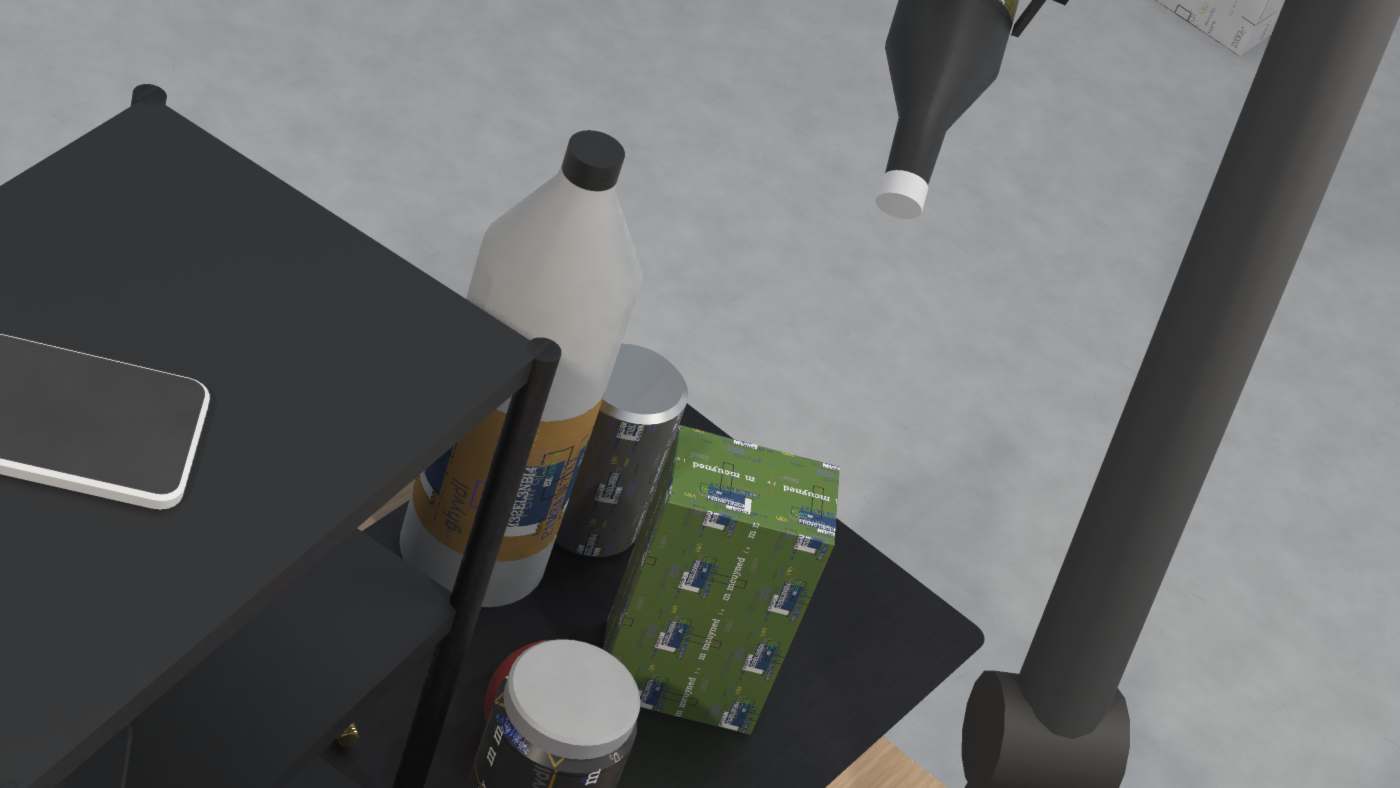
the spot at (720, 694) depth (from camera):
5.0 feet
more remote of the bottle at pixel (936, 84) and the box at pixel (721, 576):
The bottle
the can at pixel (624, 454) depth value:
5.1 feet
camera range to the spot at (43, 567):
3.4 feet
depth to the spot at (632, 332):
10.5 feet
